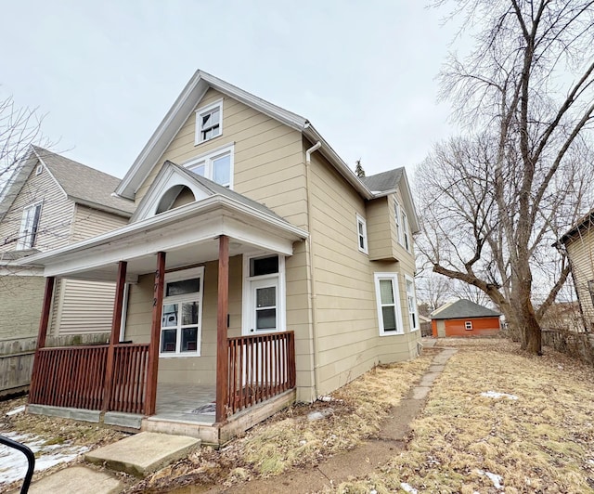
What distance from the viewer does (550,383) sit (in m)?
6.27

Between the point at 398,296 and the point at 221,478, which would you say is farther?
the point at 398,296

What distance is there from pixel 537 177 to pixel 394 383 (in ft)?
25.1

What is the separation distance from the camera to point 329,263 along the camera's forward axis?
667 centimetres

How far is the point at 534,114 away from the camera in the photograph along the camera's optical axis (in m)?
9.16

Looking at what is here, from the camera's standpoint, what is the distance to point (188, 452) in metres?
3.65

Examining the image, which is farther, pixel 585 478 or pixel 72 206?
pixel 72 206

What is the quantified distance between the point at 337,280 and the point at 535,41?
28.2ft

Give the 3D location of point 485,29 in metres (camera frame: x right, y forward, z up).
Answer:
(5.25, 8.57, 6.05)

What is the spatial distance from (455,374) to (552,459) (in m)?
4.48

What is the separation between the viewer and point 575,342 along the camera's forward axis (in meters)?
9.09

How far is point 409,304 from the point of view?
10867mm

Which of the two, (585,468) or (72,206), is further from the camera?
(72,206)

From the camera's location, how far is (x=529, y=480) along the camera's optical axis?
2.75m

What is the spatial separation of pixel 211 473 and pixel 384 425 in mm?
2363

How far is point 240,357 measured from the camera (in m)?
4.45

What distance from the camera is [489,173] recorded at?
11.6m

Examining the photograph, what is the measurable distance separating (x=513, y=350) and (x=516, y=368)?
4889mm

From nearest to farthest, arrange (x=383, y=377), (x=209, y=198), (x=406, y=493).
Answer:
(x=406, y=493)
(x=209, y=198)
(x=383, y=377)

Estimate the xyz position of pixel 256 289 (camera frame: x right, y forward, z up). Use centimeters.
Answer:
(-82, 628, -86)

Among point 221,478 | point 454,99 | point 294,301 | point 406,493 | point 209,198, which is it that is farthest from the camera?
point 454,99

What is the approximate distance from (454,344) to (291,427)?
51.8 ft

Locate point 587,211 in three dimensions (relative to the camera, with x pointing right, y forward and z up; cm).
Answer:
(827, 879, 102)
